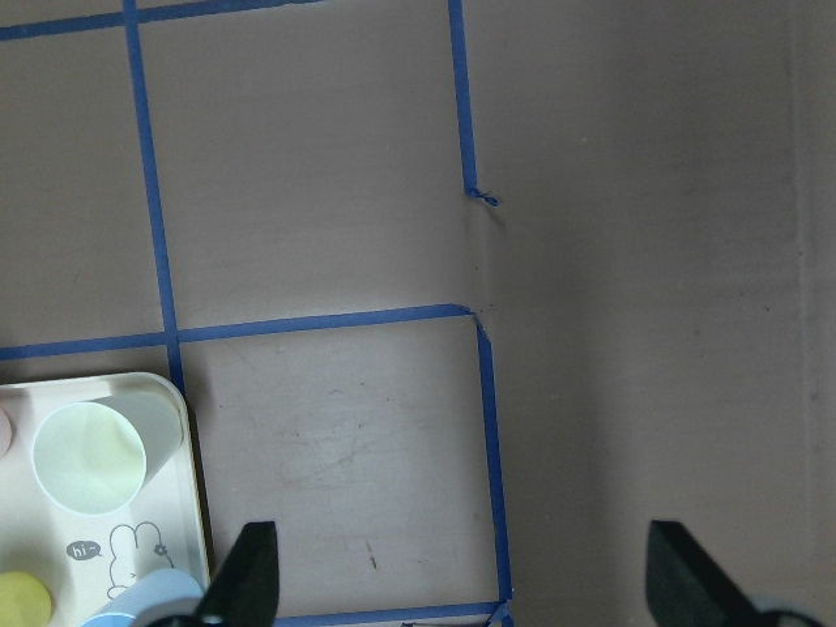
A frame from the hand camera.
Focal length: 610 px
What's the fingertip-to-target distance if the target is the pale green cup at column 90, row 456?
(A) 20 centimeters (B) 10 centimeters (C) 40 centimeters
(C)
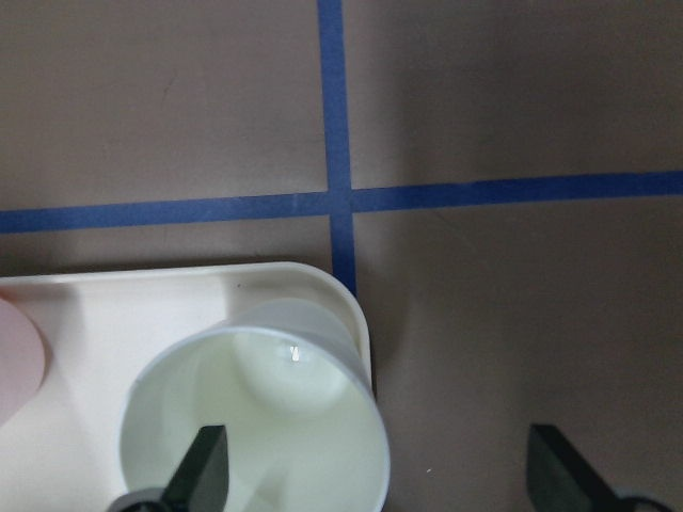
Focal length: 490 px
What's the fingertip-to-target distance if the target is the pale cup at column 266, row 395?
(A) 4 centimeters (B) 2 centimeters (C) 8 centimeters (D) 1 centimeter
(C)
